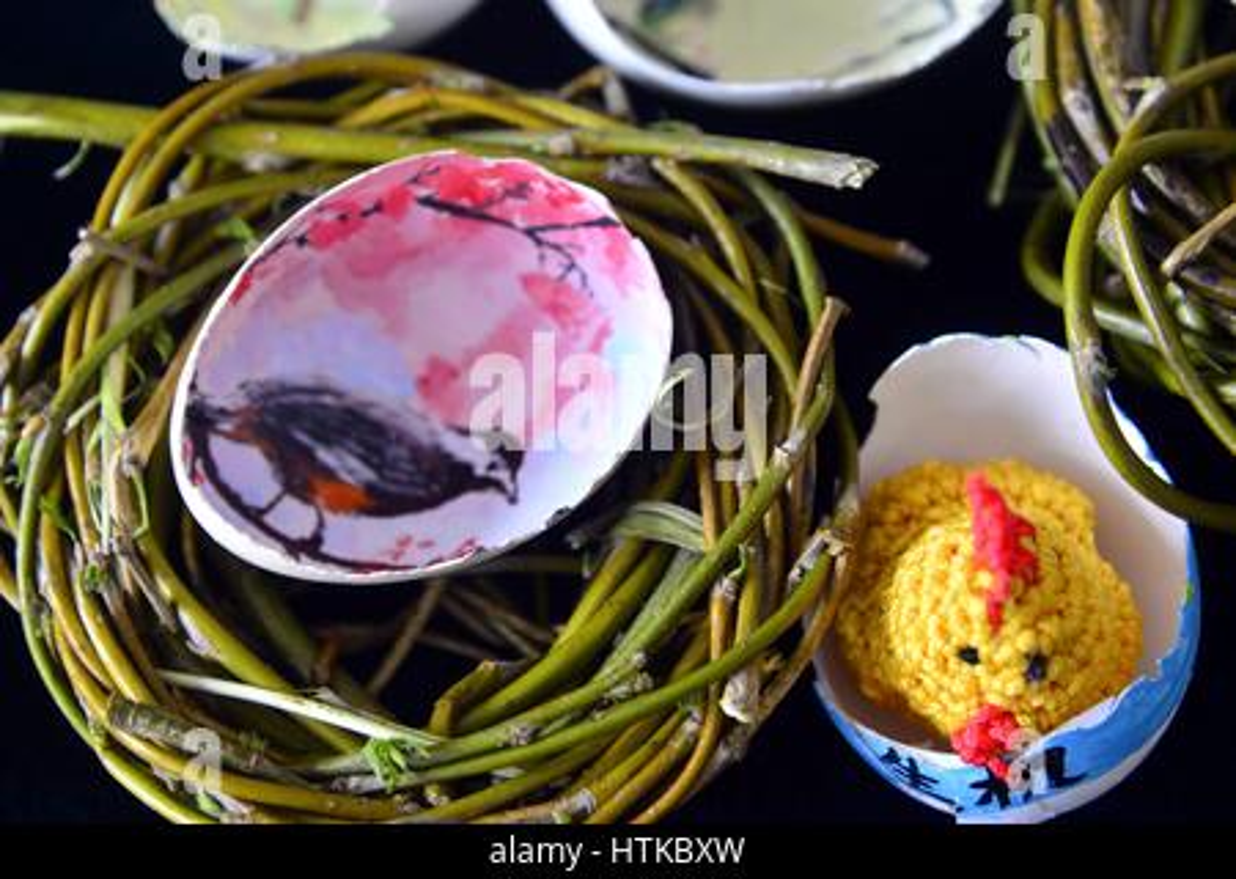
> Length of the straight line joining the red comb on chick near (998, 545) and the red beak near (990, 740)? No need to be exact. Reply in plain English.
A straight line from the red comb on chick near (998, 545) to the red beak near (990, 740) would be 0.02 m long.
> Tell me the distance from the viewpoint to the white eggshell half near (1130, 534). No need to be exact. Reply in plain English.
The distance from the camera to the white eggshell half near (1130, 534) comes out to 0.31 m.
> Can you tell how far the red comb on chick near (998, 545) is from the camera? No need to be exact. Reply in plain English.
The range from the camera to the red comb on chick near (998, 545) is 0.28 m.
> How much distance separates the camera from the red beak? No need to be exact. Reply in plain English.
Looking through the camera, the red beak is about 0.28 m away.
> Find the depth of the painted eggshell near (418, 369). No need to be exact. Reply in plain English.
In this image, the depth of the painted eggshell near (418, 369) is roughly 0.32 m.
